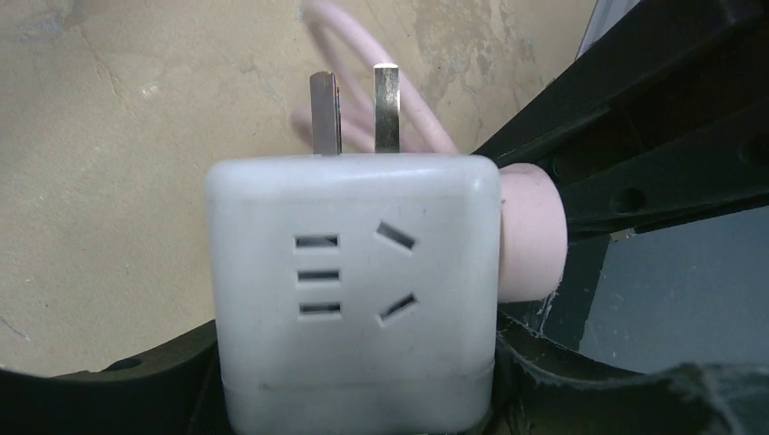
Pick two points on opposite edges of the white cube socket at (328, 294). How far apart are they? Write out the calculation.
Real span ≈ 5.4 cm
Edge pixels: (215, 294), (496, 294)
Span in the image = 496 − 215 = 281 px
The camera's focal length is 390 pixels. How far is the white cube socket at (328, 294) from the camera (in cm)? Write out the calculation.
Depth = focal length × real span ÷ span in the image = 390 × 5.4 ÷ 281 = 7.5 cm
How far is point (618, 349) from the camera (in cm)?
38.5
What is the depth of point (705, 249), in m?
0.479
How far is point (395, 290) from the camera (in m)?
0.072
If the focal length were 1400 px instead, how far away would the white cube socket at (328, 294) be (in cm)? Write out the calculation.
Depth = focal length × real span ÷ span in the image = 1400 × 5.4 ÷ 281 = 26.9 cm
